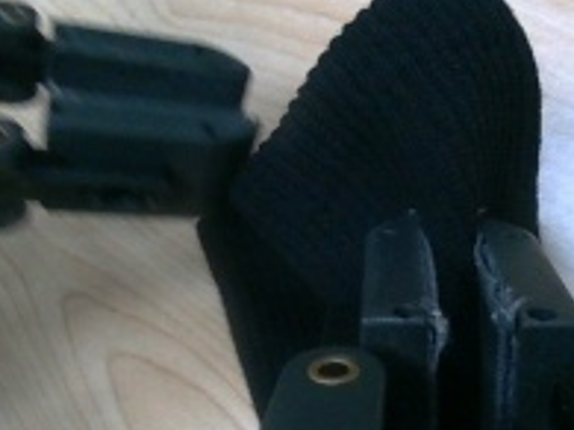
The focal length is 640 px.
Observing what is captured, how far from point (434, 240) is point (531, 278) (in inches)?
0.77

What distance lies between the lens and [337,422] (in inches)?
2.37

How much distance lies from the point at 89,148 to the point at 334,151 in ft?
0.15

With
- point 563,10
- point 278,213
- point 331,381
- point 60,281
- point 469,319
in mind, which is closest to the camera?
point 331,381

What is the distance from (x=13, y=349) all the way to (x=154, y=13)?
0.13m

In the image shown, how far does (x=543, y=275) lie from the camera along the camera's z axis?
76 millimetres

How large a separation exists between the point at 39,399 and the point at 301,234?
0.378ft

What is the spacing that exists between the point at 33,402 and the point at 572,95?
0.542 ft

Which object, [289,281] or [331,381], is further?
[289,281]

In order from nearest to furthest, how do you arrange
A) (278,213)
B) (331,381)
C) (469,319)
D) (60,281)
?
1. (331,381)
2. (469,319)
3. (278,213)
4. (60,281)

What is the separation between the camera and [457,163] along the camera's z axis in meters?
0.09

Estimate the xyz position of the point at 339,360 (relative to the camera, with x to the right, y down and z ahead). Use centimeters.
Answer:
(0.6, 1.6, 7.0)

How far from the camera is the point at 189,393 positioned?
0.538ft

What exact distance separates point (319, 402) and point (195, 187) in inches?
2.48

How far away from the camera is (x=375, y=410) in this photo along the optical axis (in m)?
0.06

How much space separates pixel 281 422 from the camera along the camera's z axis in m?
0.06

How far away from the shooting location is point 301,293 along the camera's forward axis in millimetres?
105

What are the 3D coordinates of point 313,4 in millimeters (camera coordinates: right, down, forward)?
(9, -68, 212)

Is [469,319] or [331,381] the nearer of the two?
[331,381]

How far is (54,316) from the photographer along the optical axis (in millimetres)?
195

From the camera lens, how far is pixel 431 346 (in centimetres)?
7.2

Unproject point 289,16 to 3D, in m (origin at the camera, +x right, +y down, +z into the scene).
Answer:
(0.002, -0.065, 0.215)
